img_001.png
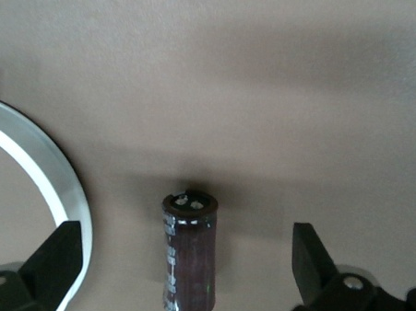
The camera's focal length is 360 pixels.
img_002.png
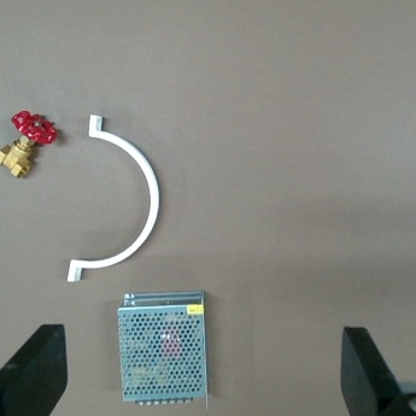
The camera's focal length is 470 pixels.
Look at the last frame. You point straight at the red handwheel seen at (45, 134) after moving twenty-one centimetres to the left and eight centimetres up.
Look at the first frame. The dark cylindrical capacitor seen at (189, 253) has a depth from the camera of eighteen centimetres.
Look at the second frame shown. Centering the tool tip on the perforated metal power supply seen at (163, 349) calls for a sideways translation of seven centimetres to the left.
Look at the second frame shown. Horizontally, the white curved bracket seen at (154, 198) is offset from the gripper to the left.
